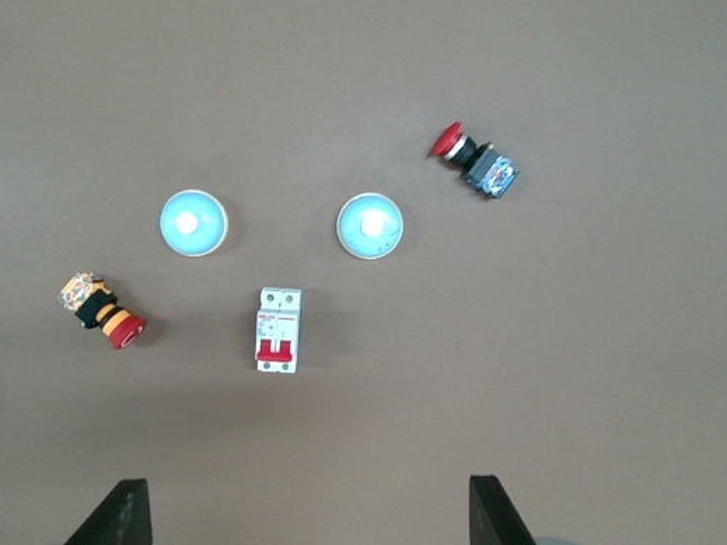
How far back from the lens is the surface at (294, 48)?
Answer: 0.520 m or so.
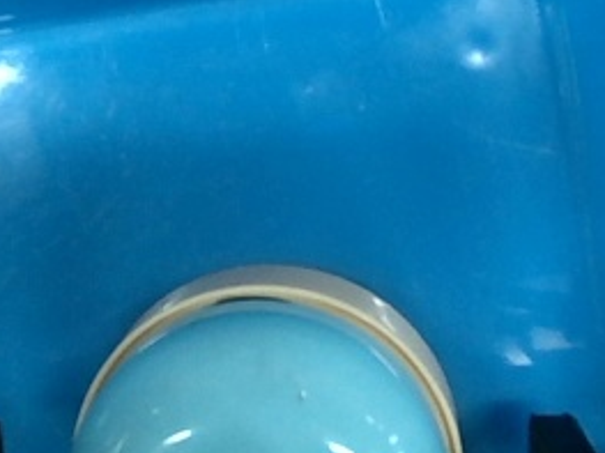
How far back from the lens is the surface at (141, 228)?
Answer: 0.156 m or so.
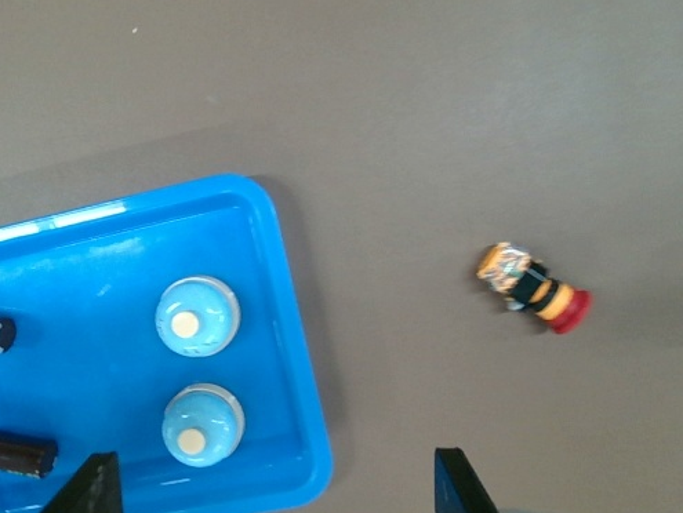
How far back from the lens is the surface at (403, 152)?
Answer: 0.414 m or so.
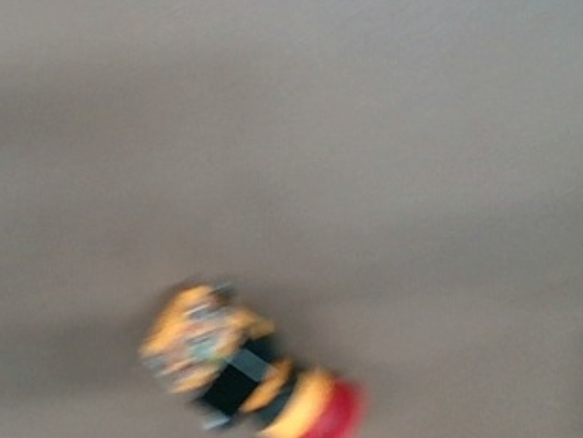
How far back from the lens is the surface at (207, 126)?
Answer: 0.258 m or so.
